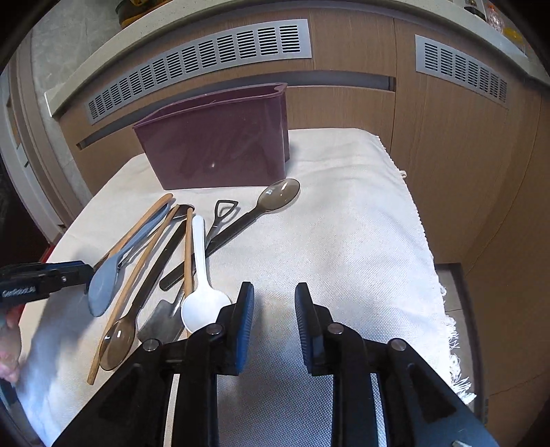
range offset the spot at pixel (x=391, y=118) behind the spot at pixel (x=345, y=216): 13.1 cm
the spot at pixel (x=261, y=372) camera distance: 10.5 cm
the spot at pixel (x=260, y=91) depth value: 21.8 cm
estimated depth of the spot at pixel (x=285, y=276): 15.0 cm
the spot at pixel (x=197, y=133) distance from the spot at pixel (x=92, y=256): 20.0 cm
camera depth of the spot at pixel (x=197, y=133): 19.7 cm
lens-to-spot at pixel (x=92, y=256) distance: 19.4 cm
the spot at pixel (x=391, y=118) to the spot at pixel (x=285, y=276) straight line: 36.4 cm
